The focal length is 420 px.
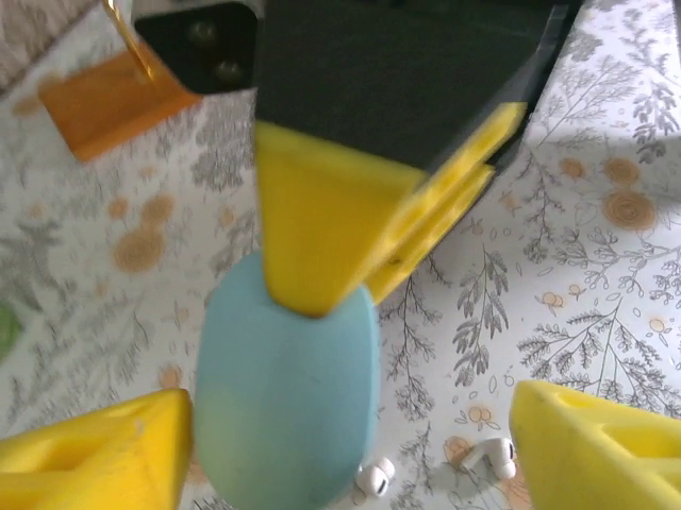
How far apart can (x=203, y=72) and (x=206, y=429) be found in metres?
0.12

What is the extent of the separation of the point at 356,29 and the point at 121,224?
0.35 m

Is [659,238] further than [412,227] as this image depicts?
Yes

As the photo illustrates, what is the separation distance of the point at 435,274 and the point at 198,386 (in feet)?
0.80

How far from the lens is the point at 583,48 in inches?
16.76

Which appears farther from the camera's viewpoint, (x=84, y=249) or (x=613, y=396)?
(x=84, y=249)

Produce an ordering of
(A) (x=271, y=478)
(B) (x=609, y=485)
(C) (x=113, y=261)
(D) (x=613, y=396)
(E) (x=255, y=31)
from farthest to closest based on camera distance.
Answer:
(C) (x=113, y=261), (D) (x=613, y=396), (E) (x=255, y=31), (A) (x=271, y=478), (B) (x=609, y=485)

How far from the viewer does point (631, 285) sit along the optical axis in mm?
295

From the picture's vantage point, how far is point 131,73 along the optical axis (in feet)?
1.45

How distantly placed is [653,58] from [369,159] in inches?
19.19

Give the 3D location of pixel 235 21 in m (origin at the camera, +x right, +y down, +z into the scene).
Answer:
(-0.034, -0.073, 0.128)

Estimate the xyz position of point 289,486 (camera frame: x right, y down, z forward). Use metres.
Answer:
(-0.011, 0.047, 0.085)

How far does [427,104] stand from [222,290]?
0.06 meters

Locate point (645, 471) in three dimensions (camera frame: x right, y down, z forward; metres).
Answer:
(0.042, 0.030, 0.057)

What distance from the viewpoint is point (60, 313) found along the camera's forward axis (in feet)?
1.06

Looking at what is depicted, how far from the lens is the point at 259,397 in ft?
0.29

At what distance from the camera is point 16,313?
1.070ft

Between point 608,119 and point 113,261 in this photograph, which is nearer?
point 113,261

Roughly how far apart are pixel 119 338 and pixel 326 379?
0.28m

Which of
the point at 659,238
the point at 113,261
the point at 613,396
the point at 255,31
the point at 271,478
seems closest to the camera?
the point at 271,478

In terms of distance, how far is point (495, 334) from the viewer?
28.6 cm

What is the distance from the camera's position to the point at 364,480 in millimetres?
240

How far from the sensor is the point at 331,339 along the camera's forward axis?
0.09 m
